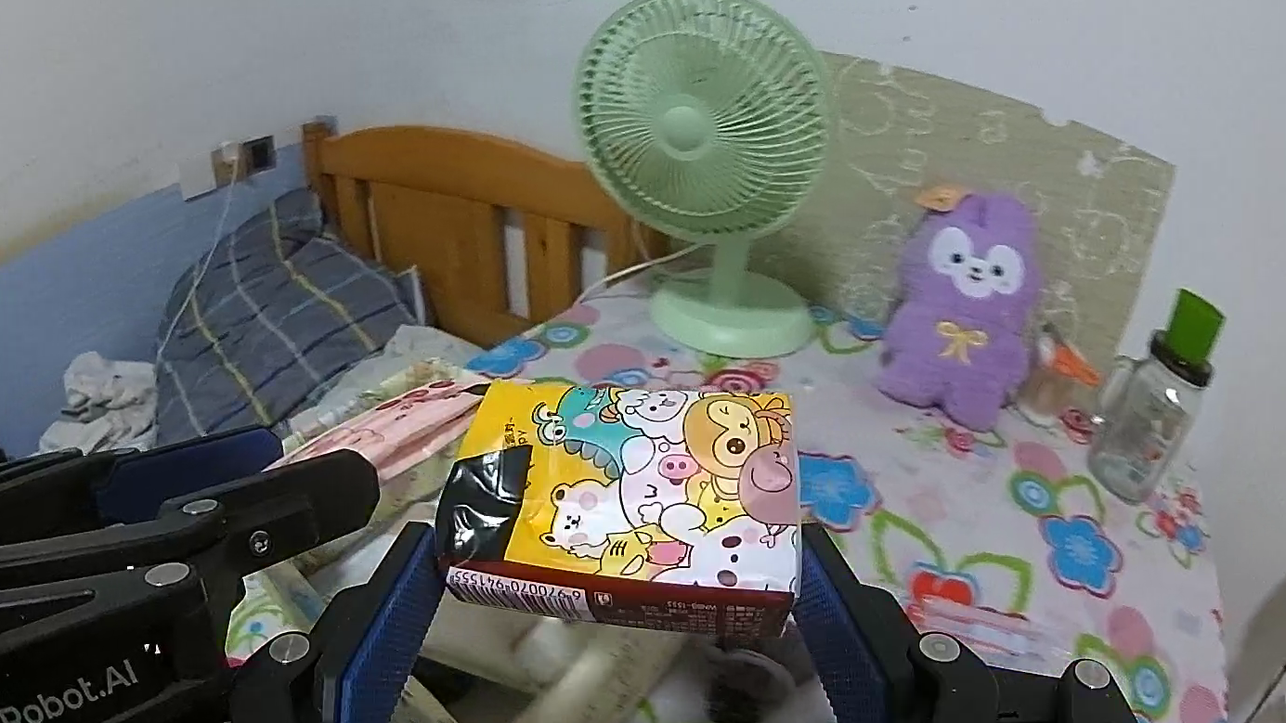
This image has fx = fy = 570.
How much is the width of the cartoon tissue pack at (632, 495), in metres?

0.051

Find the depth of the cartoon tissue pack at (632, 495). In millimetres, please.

111

